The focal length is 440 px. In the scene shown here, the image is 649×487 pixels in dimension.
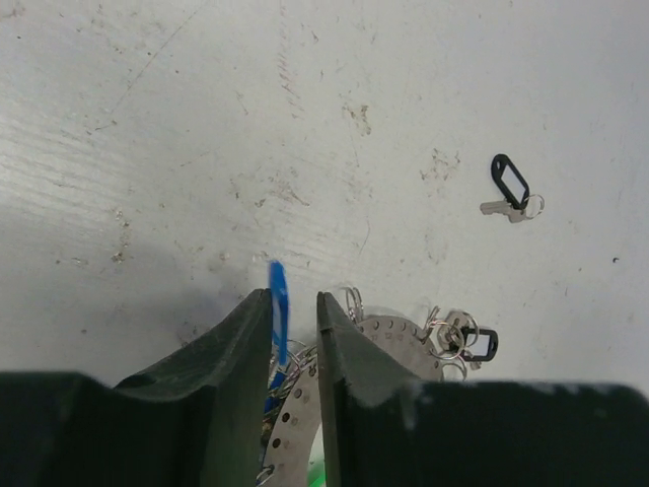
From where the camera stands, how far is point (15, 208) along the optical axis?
14.1cm

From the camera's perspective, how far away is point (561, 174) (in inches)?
14.09

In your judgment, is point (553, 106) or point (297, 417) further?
point (553, 106)

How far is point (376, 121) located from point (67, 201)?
0.505 ft

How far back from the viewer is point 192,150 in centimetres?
17.6

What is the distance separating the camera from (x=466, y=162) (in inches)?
11.15

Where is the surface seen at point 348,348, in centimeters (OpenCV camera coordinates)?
(0.5, 2.2, 9.2)

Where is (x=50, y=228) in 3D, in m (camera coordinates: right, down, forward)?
(-0.095, -0.005, 0.147)

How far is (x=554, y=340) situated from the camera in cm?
36.3

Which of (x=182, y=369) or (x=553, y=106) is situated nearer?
(x=182, y=369)

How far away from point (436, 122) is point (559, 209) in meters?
0.160

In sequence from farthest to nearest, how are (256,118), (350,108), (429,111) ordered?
1. (429,111)
2. (350,108)
3. (256,118)

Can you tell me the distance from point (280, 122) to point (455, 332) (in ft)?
0.571

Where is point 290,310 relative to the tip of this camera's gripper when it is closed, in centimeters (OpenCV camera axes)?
(-0.6, 1.3, 5.9)

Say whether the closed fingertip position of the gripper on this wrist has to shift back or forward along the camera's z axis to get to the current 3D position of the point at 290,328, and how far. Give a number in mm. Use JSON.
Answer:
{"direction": "forward", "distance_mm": 59}

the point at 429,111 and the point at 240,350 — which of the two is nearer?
the point at 240,350

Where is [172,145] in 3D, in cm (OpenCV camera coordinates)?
(-6.0, -3.9, 17.1)

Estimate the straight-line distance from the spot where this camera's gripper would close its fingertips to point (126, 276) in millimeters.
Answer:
66

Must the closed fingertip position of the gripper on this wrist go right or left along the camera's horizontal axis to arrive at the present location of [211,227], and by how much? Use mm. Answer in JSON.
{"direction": "left", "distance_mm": 37}

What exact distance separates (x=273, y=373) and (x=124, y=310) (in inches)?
2.78

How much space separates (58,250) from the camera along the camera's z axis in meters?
0.149

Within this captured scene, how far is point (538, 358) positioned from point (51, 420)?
1.243 ft

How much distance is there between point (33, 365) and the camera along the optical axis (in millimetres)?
145

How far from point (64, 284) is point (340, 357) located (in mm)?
114

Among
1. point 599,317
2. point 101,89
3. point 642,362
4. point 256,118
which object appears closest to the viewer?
point 101,89

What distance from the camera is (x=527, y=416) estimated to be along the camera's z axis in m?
0.032

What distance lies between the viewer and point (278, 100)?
199 millimetres
